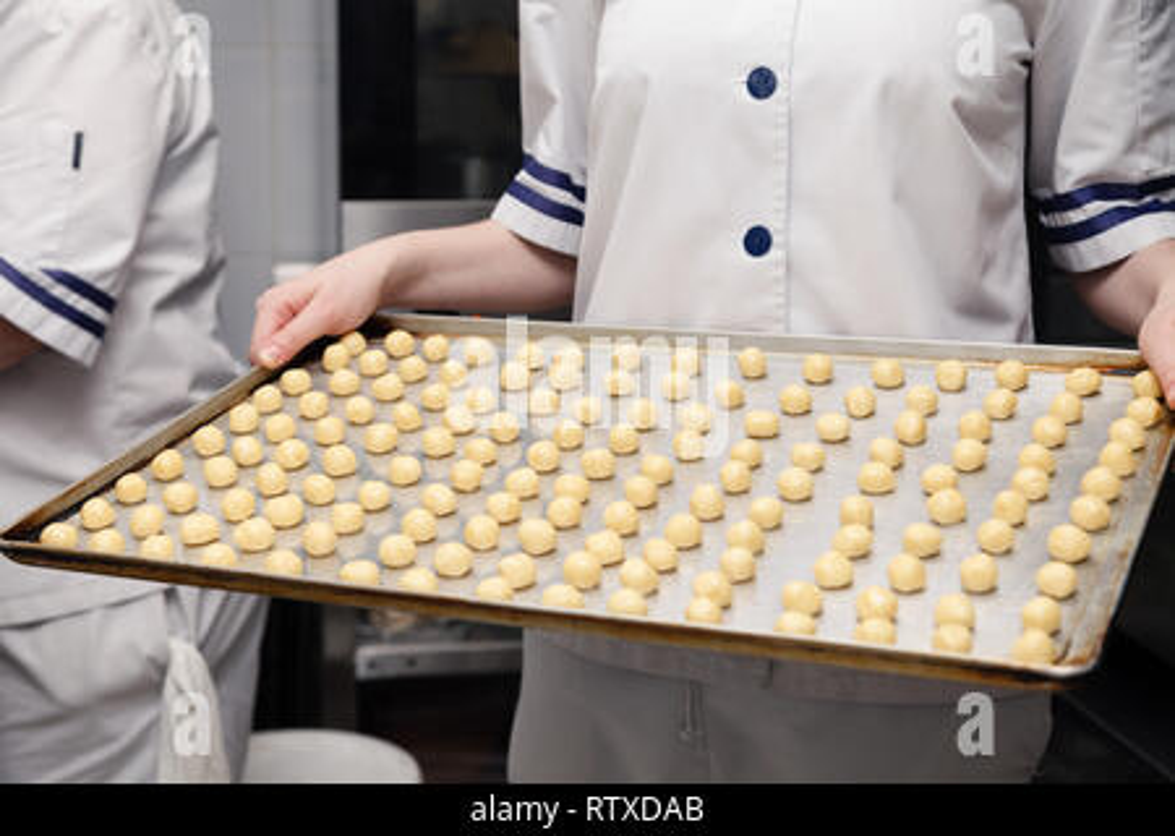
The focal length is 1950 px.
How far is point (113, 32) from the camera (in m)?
1.630
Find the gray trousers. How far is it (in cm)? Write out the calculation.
Pixel: (745, 732)
Opposite edges: (515, 717), (1043, 748)
Apparent span = sqrt((1043 - 515)**2 + (748 - 717)**2) = 529 px
True span ~ 37.0 cm
Distance from the camera = focal length * true span / apparent span = 1950 * 37.0 / 529 = 136.4 cm
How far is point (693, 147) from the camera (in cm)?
139.7
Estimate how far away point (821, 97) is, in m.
1.360
